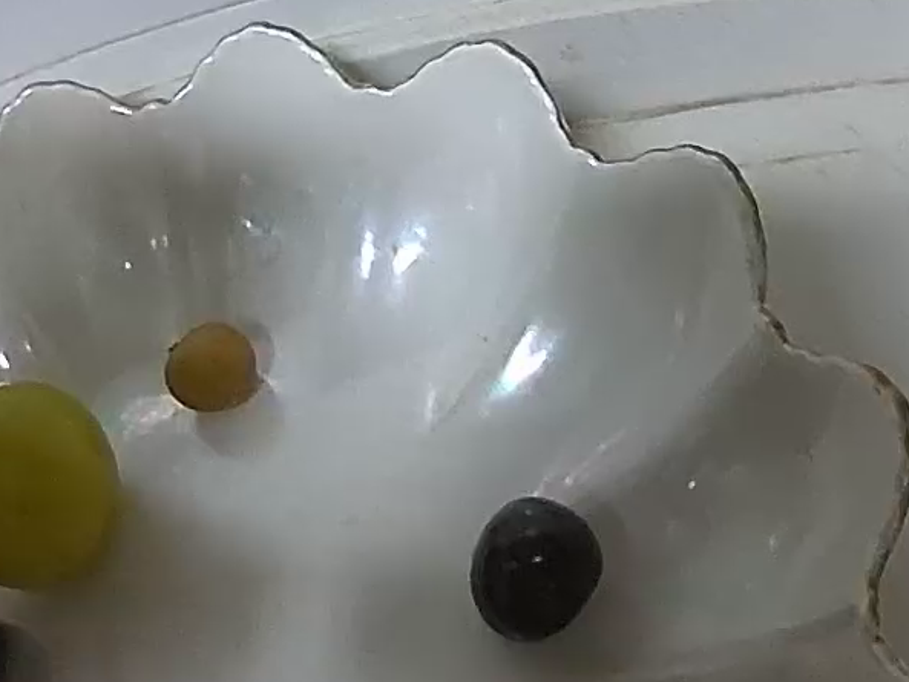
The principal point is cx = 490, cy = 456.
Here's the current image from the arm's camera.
From the gripper camera's point of view, where exactly is the dark blueberry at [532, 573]? Please answer with x, y, z in cm using the axes x right, y down, z forward. -> (0.5, 1.8, 18.7)
